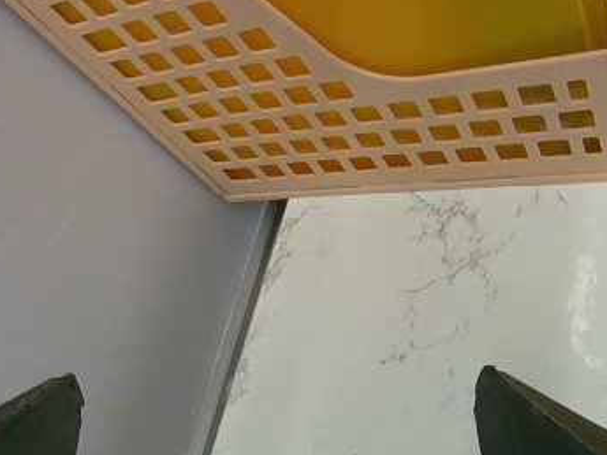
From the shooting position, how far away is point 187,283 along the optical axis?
441mm

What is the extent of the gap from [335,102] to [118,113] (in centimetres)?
13.1

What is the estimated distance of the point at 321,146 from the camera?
389 millimetres

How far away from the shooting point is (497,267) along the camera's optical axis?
0.354 metres

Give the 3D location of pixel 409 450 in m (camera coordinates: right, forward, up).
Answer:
(0.051, 0.328, -0.109)

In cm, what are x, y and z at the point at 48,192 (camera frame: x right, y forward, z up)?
(-13.3, 35.9, 1.8)

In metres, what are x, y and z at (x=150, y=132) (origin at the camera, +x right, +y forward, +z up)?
(-0.092, 0.420, 0.056)

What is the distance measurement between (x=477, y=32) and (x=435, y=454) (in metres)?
0.190

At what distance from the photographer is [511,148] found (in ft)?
1.140

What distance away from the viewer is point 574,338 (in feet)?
1.042

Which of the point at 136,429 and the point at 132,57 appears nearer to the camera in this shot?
the point at 132,57

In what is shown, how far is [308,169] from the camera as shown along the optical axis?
0.414 meters

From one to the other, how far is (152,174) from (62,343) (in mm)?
117

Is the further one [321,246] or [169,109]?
[321,246]

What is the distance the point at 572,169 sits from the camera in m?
0.349

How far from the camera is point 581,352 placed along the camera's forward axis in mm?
313

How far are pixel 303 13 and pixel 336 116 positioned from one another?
0.069m

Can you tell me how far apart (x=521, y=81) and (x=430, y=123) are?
0.054 meters

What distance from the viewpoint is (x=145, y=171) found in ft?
1.365

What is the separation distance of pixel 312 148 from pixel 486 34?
127 mm

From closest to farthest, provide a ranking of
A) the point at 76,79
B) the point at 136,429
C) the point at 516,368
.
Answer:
the point at 516,368 → the point at 76,79 → the point at 136,429

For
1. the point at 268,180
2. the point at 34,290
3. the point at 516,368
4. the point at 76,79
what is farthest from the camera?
the point at 268,180

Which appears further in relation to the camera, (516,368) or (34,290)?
(34,290)
